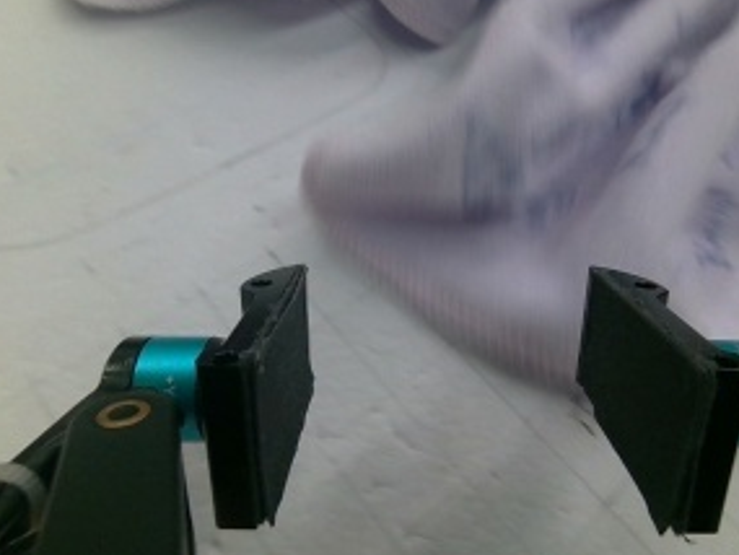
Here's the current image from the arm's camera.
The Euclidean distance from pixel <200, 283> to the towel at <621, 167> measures 12.1 centimeters.
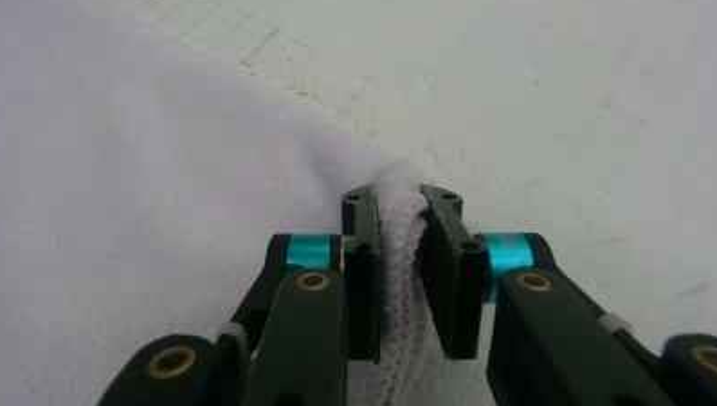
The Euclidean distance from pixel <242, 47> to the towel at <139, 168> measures 6.9 centimeters.
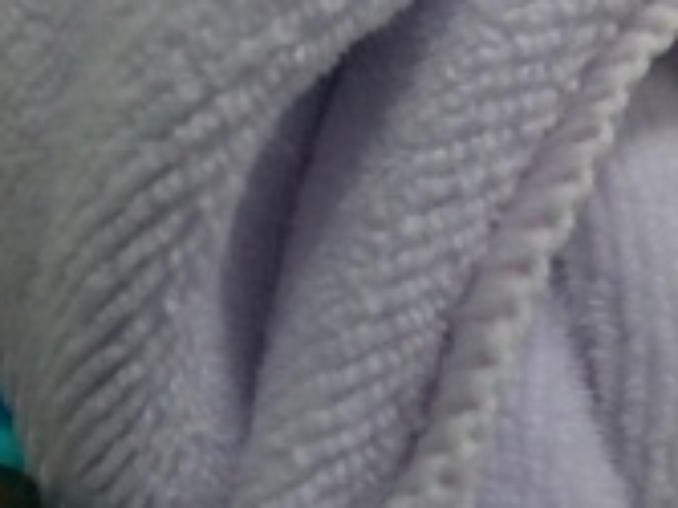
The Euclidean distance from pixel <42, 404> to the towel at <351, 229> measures 2.8 centimeters.
